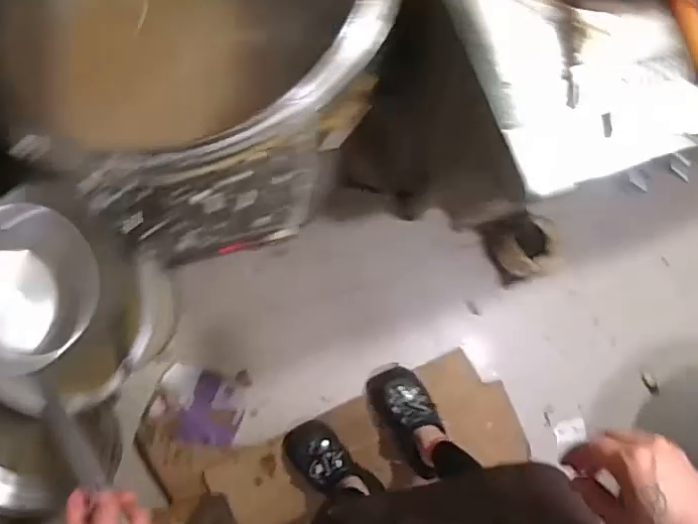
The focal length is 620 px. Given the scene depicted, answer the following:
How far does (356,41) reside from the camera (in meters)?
0.626

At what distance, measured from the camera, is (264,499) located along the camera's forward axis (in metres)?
1.317

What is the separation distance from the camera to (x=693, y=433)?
1361 mm

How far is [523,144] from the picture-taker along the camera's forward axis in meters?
0.638

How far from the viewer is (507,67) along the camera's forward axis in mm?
678

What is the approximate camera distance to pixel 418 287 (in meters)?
1.411

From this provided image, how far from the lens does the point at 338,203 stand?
1.388 meters

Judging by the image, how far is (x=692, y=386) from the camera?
1395 millimetres

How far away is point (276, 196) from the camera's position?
24.70 inches
